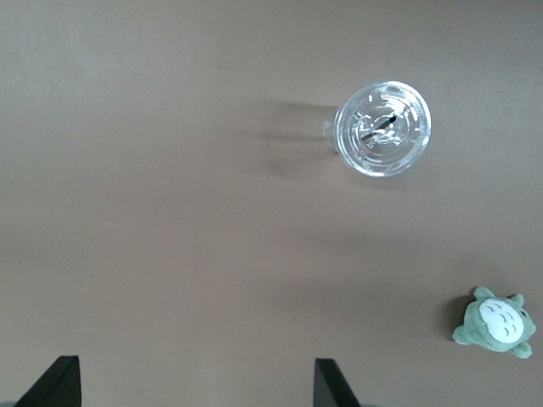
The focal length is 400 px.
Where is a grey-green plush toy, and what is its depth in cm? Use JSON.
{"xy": [498, 325], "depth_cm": 55.1}
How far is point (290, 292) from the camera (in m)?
0.608
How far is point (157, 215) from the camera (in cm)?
57.9
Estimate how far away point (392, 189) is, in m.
0.572
